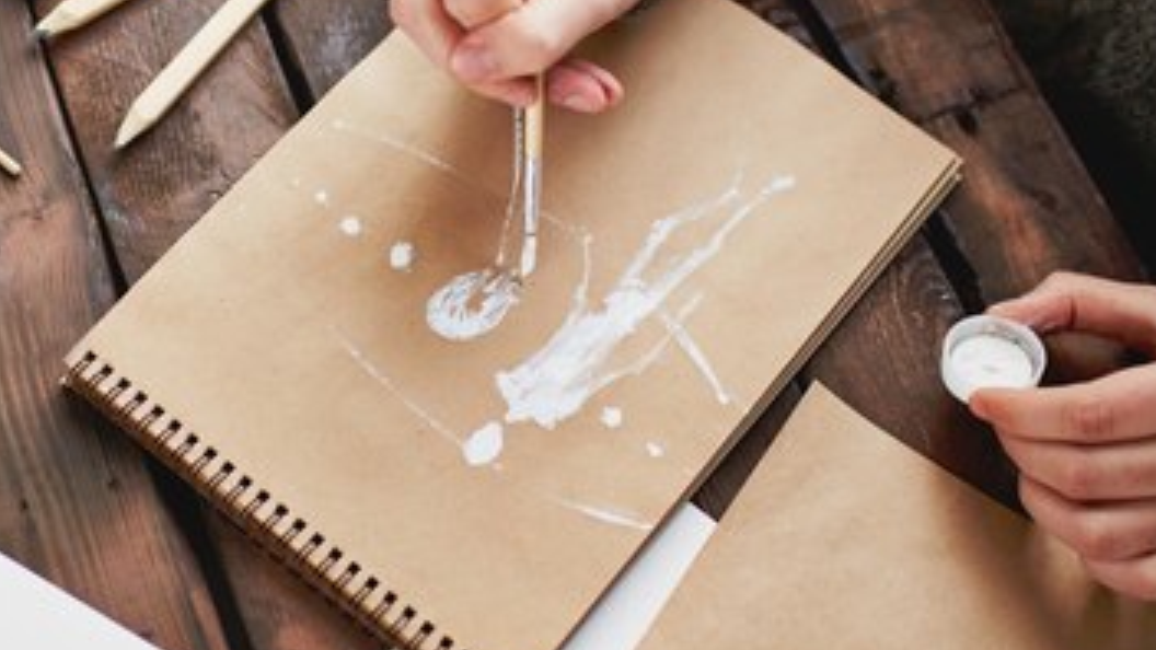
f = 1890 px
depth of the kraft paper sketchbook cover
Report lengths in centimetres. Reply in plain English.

The kraft paper sketchbook cover sits 61.7 cm from the camera.

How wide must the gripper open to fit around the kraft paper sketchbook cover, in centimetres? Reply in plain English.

The span of the kraft paper sketchbook cover from edge to edge is 18.5 cm.

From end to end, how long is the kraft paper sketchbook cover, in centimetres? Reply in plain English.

The physical length of the kraft paper sketchbook cover comes to roughly 26.1 cm.

